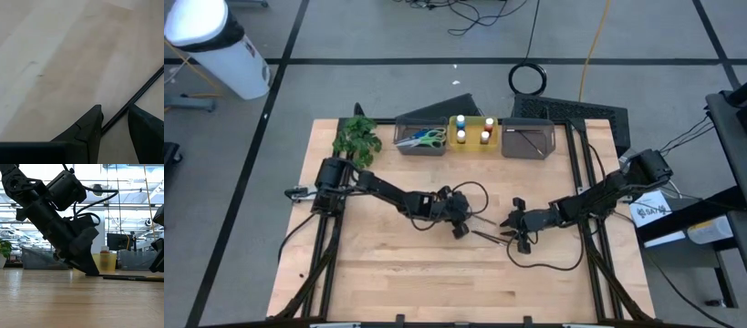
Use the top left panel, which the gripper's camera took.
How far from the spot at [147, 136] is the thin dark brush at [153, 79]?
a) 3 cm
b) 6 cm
b) 6 cm
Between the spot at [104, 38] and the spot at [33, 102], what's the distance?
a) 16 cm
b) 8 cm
b) 8 cm
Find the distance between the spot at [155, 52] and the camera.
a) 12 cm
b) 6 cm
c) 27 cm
a) 12 cm
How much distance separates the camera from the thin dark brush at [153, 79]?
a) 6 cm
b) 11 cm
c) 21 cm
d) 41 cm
b) 11 cm
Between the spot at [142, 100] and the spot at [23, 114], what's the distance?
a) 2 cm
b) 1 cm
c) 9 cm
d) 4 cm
c) 9 cm
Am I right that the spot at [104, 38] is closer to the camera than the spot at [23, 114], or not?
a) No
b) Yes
a) No
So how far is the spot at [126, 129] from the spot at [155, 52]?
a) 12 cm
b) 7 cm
b) 7 cm
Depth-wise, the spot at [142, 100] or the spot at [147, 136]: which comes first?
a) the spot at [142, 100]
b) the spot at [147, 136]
b) the spot at [147, 136]
